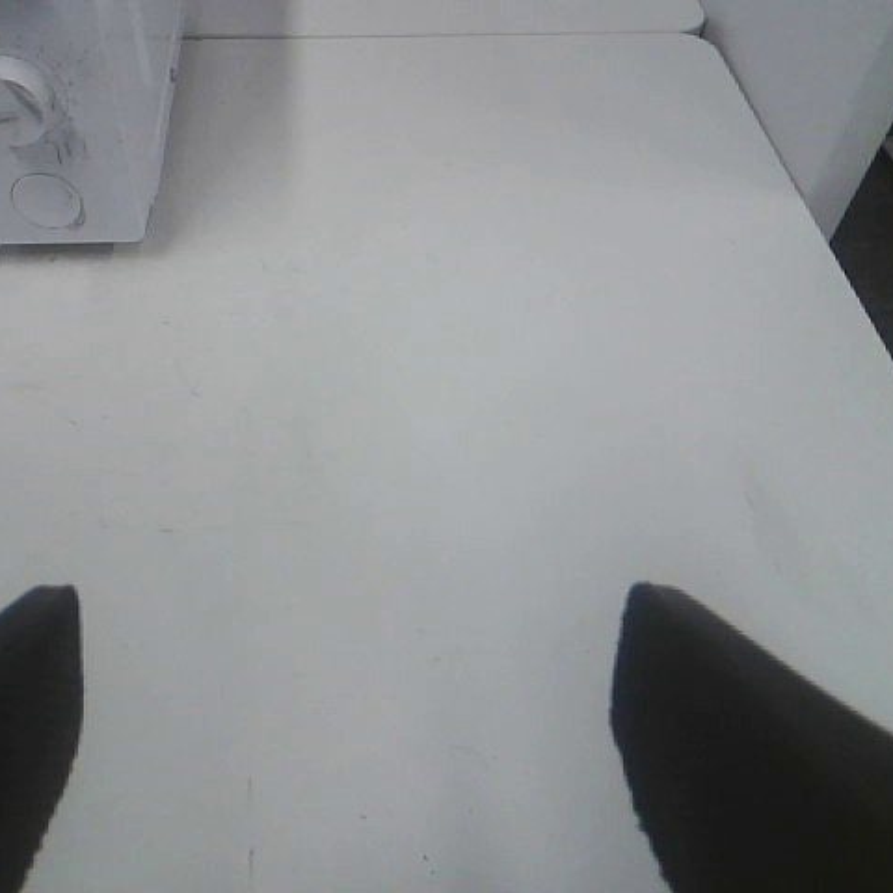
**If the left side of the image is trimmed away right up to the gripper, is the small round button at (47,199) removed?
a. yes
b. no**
a

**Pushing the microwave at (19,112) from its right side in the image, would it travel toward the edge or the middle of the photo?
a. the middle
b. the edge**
b

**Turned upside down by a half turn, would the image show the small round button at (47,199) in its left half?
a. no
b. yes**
a

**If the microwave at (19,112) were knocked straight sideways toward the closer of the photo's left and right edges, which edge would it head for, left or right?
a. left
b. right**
a

